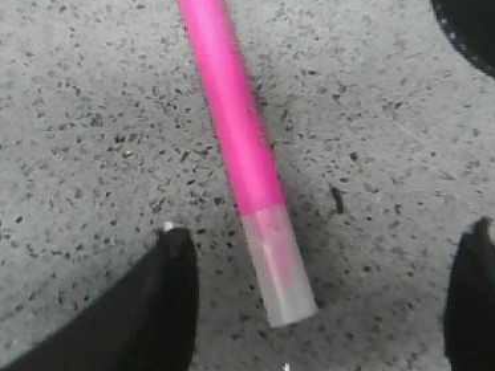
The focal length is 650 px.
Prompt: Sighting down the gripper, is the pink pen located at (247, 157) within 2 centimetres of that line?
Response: No.

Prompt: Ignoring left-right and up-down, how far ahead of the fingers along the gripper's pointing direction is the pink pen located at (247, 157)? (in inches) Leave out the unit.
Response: 3.7

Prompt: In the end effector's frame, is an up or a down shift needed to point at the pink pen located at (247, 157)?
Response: down

